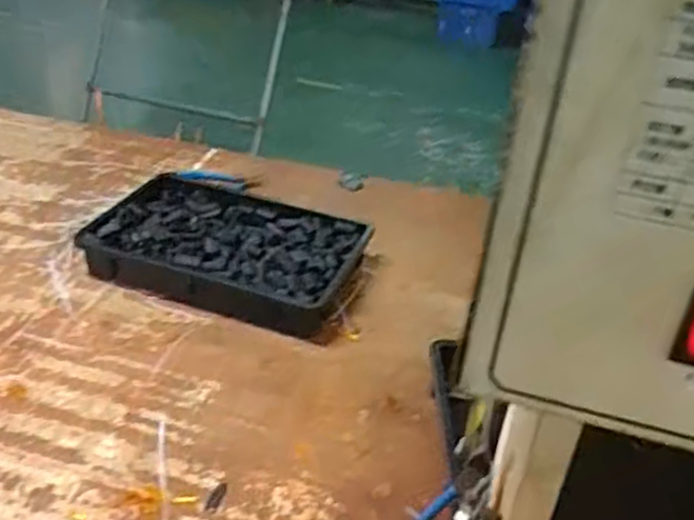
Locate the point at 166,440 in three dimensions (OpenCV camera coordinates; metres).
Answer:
(-0.197, 0.197, 0.796)

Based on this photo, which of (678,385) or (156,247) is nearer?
(678,385)

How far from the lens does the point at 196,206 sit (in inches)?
44.46

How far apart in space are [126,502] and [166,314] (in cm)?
30.0

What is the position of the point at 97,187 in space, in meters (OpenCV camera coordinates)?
(-0.420, -0.121, 1.223)

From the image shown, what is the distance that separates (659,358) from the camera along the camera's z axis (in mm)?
228

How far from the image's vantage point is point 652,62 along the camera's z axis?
18.6 cm

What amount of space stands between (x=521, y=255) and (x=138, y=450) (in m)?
0.648

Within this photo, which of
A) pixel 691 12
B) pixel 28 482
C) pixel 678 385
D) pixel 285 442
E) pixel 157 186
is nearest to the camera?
pixel 691 12

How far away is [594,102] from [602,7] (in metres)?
0.025

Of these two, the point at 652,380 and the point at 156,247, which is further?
the point at 156,247

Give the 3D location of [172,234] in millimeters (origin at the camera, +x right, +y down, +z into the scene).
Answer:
(-248, -37, 1035)

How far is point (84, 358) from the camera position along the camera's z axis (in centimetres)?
87.7

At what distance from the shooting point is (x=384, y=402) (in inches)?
34.19

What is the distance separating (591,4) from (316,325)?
819 mm

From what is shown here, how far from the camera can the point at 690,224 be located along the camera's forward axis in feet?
0.670

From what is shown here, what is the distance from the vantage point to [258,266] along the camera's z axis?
3.207 feet

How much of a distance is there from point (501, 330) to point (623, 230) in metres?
0.052

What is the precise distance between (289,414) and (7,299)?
0.406 metres

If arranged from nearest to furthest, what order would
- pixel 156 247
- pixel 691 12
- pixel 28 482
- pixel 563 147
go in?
1. pixel 691 12
2. pixel 563 147
3. pixel 28 482
4. pixel 156 247

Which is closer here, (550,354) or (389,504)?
(550,354)

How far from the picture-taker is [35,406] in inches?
31.78

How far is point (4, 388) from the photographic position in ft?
2.706
